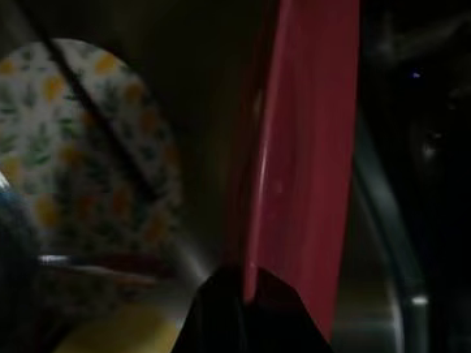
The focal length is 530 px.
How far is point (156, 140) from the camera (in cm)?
41.9
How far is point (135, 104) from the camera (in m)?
0.400
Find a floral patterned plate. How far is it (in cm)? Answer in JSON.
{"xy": [27, 121], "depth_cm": 33.2}
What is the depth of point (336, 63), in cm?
21.8
